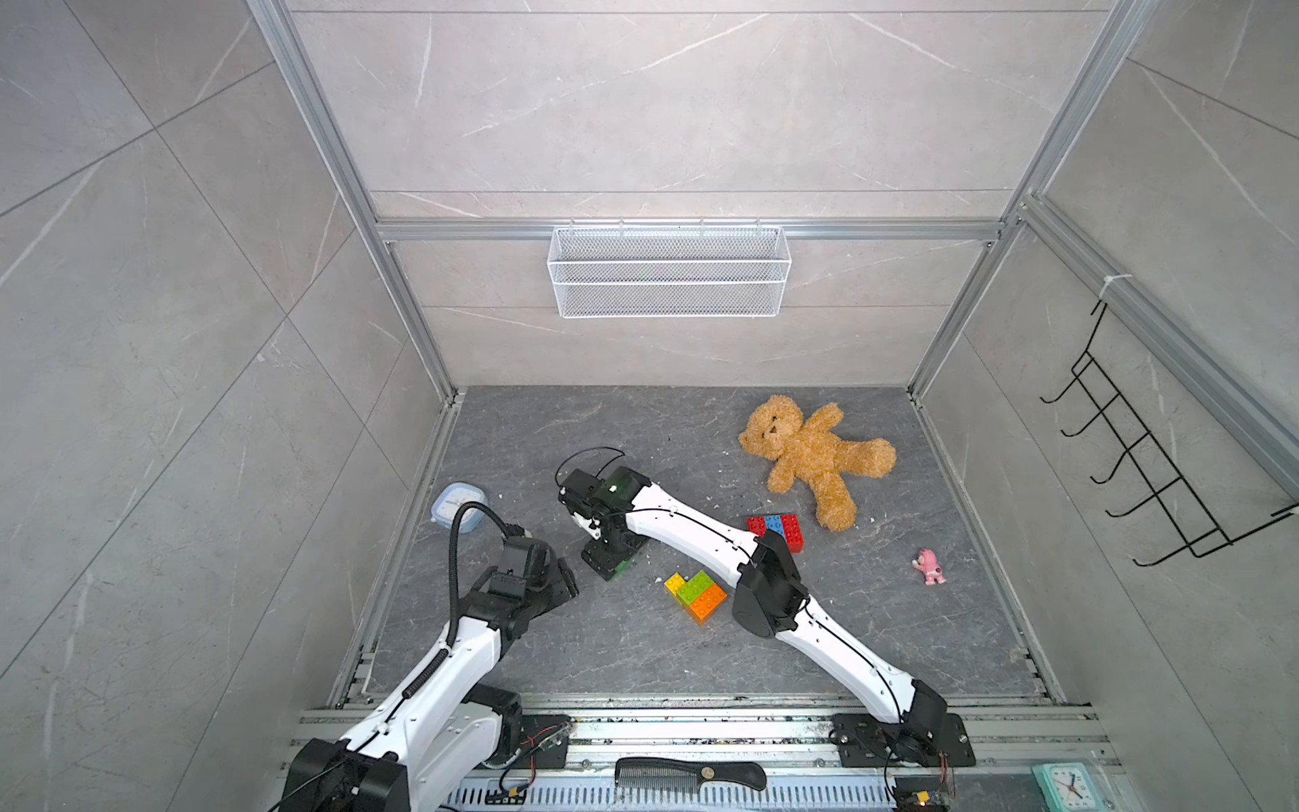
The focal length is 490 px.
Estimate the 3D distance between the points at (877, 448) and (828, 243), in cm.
41.6
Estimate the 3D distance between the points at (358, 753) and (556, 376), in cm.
92.2
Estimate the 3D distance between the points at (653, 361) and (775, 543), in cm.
66.3
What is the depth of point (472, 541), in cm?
96.9
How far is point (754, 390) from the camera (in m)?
1.23
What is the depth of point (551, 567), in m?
0.79
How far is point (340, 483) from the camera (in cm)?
85.5
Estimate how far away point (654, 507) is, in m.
0.68
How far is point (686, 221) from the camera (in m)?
0.92
